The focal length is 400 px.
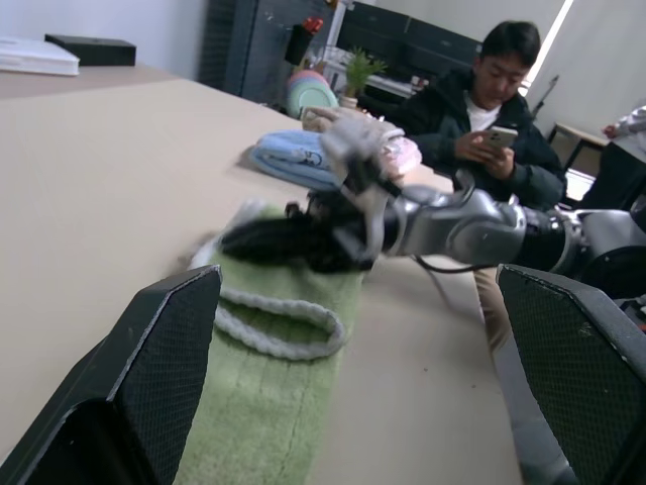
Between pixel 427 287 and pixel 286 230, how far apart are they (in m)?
0.158

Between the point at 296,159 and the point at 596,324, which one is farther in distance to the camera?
the point at 296,159

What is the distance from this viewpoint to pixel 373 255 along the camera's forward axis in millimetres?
302

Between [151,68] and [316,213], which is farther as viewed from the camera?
[151,68]

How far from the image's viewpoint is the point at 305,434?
7.92 inches

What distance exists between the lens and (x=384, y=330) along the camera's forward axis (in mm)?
299

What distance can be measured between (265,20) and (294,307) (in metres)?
1.173

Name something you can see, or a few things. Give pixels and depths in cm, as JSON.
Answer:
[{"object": "towel", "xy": [274, 404], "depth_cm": 21.0}, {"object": "person", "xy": [485, 112], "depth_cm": 127.4}]

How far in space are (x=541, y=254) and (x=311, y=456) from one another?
26.9 cm

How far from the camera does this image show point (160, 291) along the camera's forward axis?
7.6 centimetres

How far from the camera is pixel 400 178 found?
69.0 centimetres

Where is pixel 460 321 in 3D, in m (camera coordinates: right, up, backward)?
(0.121, -0.067, -0.340)

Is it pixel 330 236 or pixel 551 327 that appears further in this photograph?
pixel 330 236

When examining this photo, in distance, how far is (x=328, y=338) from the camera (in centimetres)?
25.1

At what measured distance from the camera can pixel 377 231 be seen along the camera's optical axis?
29.6 centimetres

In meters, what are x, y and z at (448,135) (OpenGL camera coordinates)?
(0.410, 0.347, -1.257)

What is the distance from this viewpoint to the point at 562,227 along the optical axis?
34.5cm

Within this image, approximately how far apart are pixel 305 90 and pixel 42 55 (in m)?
0.855
